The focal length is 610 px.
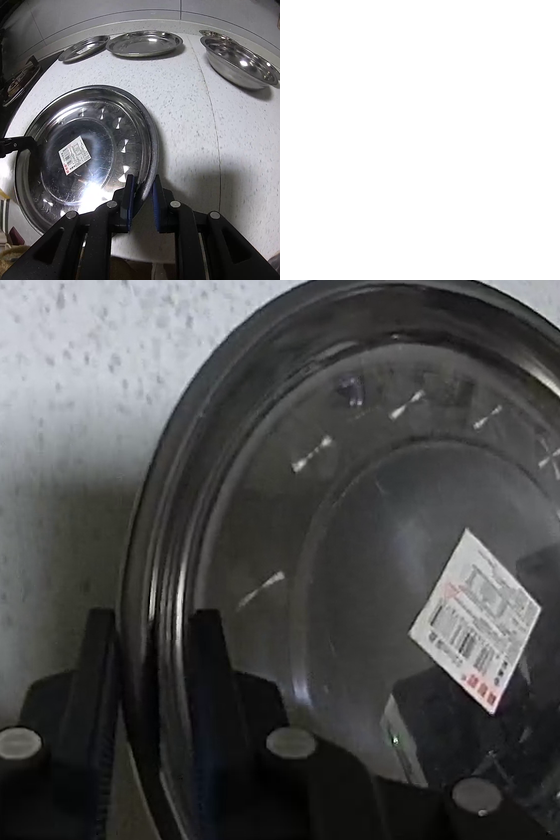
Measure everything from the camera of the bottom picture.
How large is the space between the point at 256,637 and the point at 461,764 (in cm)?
7.3

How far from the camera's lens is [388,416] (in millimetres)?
163

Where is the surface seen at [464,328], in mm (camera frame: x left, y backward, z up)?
(-56, -165, 65)

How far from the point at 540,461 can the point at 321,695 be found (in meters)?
0.101

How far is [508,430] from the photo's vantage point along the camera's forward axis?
0.178 metres

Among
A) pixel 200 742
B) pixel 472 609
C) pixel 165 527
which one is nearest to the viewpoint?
pixel 200 742

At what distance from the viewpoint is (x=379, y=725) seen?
157mm

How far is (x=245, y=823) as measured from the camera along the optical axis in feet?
0.246

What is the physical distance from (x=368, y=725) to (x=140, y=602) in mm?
73

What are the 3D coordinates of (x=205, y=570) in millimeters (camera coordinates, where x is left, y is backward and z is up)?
(17, -137, -2)

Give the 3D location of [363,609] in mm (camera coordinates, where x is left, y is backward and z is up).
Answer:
(-22, -158, -13)

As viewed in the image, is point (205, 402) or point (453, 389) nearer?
point (205, 402)

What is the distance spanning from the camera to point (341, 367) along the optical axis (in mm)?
154

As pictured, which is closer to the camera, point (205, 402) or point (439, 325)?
point (205, 402)

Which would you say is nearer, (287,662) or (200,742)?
(200,742)

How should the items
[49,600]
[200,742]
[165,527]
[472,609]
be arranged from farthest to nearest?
[472,609] > [49,600] > [165,527] > [200,742]

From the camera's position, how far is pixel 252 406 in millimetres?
141

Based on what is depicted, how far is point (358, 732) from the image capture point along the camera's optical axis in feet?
0.506

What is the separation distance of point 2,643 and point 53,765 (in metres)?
0.073

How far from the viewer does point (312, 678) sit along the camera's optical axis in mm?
151

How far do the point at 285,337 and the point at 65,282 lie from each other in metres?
0.073

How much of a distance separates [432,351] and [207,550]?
8.8 cm

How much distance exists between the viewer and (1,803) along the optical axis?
68 millimetres
